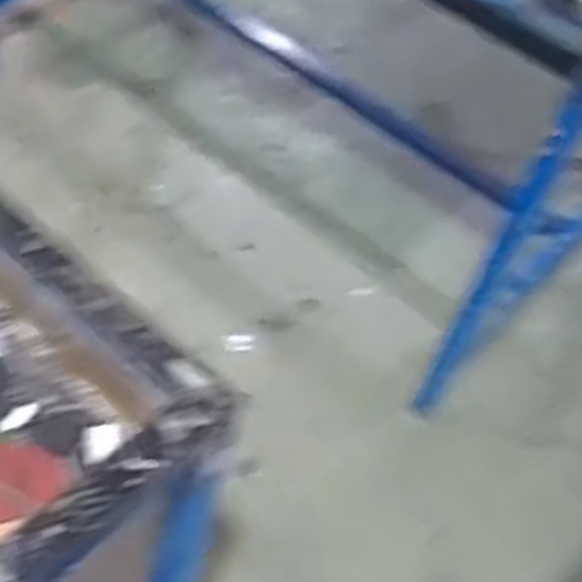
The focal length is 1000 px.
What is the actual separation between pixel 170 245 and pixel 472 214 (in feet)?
1.945

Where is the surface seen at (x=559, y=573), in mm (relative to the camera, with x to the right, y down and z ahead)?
(466, 499, 1826)

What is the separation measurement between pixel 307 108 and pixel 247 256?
1.374 ft

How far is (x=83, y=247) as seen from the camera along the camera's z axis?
2.182 m

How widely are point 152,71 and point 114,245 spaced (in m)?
0.466

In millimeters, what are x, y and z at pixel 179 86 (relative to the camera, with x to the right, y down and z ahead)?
(-261, -472, 2321)

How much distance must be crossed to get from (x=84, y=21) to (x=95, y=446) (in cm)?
171.7

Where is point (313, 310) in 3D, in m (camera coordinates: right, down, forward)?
(0.038, 0.037, 1.871)

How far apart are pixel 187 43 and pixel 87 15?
0.262m

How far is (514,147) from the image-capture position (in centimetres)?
218.0

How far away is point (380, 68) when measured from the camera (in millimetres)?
2343

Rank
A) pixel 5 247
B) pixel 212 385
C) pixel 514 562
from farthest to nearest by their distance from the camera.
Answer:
pixel 514 562 > pixel 5 247 > pixel 212 385

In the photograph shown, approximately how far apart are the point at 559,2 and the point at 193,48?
1193 millimetres

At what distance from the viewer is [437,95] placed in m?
2.274

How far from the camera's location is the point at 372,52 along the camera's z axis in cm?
234.9

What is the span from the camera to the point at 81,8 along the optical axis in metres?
2.354

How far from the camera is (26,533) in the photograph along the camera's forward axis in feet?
2.332

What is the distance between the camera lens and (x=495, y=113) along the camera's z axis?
7.101ft

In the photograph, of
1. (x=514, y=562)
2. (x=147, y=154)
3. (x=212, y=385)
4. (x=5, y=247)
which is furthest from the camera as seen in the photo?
(x=147, y=154)

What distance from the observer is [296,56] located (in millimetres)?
2196

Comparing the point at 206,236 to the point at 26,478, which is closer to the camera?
the point at 26,478

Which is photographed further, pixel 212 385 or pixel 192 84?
pixel 192 84

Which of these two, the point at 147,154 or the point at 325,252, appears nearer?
the point at 325,252
